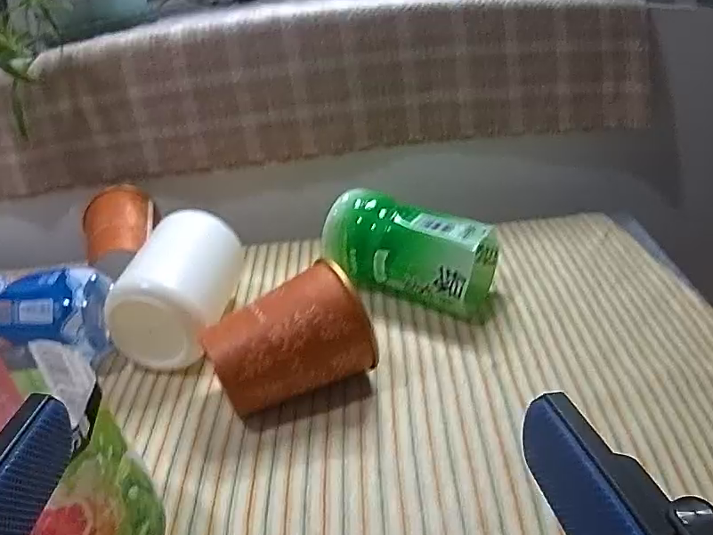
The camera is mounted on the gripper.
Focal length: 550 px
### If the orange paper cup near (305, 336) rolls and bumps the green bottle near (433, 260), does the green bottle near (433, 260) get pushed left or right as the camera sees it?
Right.

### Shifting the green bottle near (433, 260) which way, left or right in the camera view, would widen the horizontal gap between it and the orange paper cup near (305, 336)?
Right.

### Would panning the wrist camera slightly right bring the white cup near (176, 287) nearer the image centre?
No.

